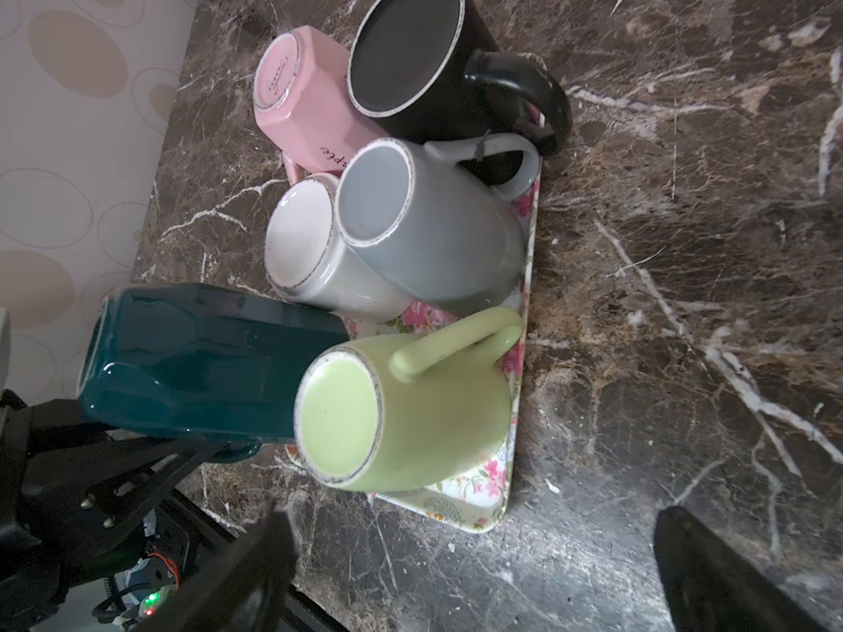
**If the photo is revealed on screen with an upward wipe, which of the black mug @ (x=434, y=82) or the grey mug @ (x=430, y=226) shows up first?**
the grey mug

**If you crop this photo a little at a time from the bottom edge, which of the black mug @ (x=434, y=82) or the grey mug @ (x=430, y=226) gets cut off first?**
the grey mug

